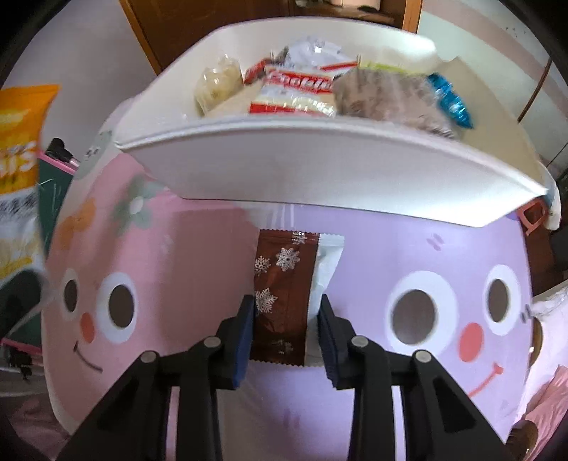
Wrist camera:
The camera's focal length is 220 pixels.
how far away is the bedsheet at pixel 391,255 from the camera in this shot
(Unit: cm) No need to be exact. Just the number. -> 14
how far away is point 400,334 from the camera in this shot
(Unit: cm) No need to be exact. Just the number. -> 13
how far away is point 157,283 from the camera in this shot
(Unit: cm) No need to be exact. Just the number. -> 15
how far away is point 424,239 from the camera in this shot
(Unit: cm) No need to be exact. Just the number. -> 15
how far away is point 197,88 from the camera in this shot
(Unit: cm) No need to be exact. Just the number. -> 16
